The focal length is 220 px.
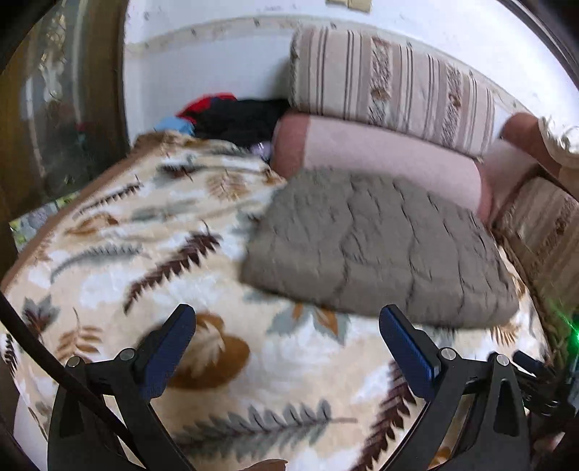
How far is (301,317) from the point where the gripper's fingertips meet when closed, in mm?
188

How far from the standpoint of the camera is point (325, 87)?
20.80 inches

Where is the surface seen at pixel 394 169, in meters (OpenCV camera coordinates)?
(0.314, -0.213, 0.576)

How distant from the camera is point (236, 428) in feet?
0.56

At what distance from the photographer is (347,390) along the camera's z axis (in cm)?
22.1

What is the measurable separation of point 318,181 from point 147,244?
349 mm

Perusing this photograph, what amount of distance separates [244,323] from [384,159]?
0.57 meters

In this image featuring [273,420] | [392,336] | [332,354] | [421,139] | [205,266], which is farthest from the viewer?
[421,139]

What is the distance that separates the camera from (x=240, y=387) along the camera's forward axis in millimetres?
212

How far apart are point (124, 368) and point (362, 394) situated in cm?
26.1

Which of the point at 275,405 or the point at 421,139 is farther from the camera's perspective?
the point at 421,139

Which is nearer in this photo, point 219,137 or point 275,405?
point 275,405

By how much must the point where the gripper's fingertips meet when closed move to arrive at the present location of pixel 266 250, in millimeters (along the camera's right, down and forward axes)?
(-27, -24, 154)

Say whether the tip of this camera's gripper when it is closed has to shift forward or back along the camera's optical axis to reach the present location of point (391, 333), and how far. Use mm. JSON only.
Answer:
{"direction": "back", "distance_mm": 37}

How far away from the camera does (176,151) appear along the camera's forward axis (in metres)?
0.64

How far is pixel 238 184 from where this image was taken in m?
0.56

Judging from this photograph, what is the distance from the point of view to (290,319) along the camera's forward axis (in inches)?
11.77

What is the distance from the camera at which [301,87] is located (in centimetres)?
54.1

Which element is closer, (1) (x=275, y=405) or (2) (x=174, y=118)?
(1) (x=275, y=405)

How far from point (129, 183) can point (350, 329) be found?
0.67m

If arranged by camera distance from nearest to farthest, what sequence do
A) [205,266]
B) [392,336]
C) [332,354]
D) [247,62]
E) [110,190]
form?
1. [392,336]
2. [332,354]
3. [205,266]
4. [110,190]
5. [247,62]

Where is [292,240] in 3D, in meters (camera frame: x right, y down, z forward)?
(0.006, -0.003, 0.289)

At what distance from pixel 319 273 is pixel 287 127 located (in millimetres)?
528

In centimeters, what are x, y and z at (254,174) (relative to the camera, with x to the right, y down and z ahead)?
(-9.3, -19.0, 60.1)

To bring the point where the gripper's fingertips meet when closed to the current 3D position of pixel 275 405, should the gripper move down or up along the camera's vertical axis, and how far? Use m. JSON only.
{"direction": "down", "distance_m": 0.148}

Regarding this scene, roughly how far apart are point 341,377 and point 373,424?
0.254 ft

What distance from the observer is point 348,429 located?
178mm
